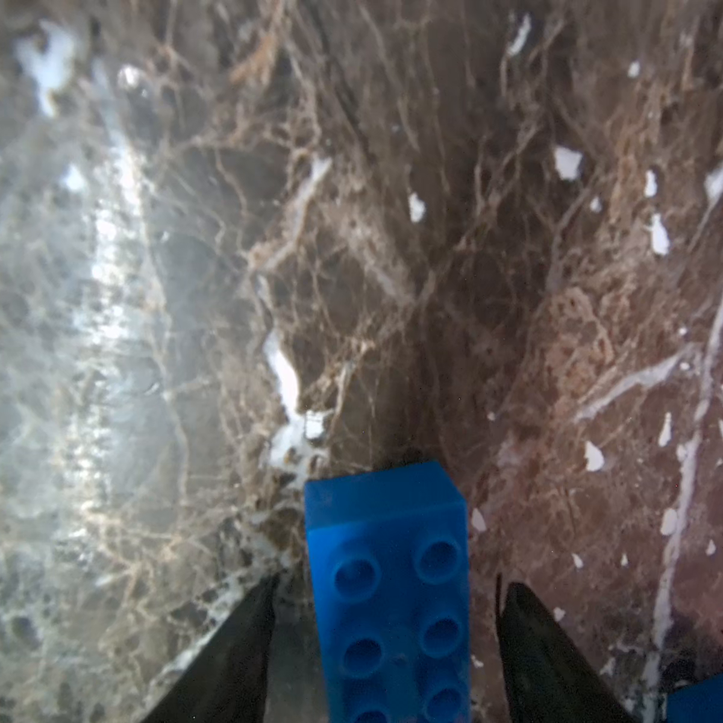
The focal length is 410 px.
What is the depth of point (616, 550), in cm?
11.7
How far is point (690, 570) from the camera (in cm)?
12.6
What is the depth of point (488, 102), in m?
0.084
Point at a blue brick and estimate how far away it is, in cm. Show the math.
Pixel: (384, 520)
Edges: (314, 597), (468, 591)
Span in pixels = √((468 − 314)² + (597 − 591)²) = 154 px
True span ≈ 3.1 cm
Distance = focal length × true span / span in pixels = 410 × 3.1 / 154 = 8.3 cm
